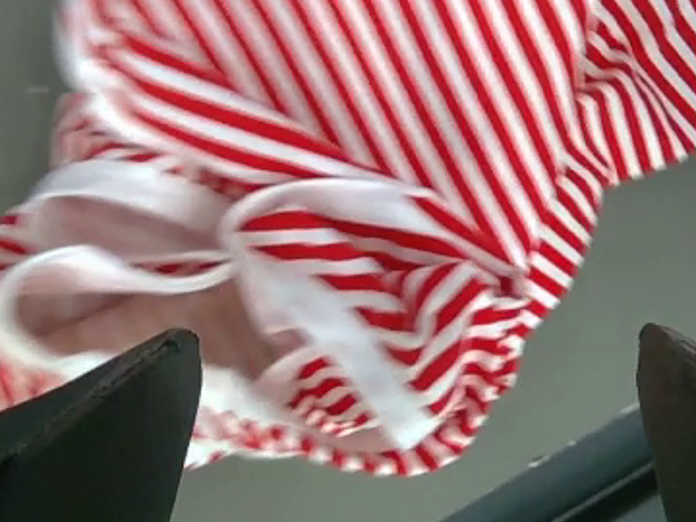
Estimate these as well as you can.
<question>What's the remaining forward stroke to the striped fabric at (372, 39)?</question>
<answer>0.095 meters</answer>
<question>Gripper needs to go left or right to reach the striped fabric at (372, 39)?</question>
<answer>left</answer>
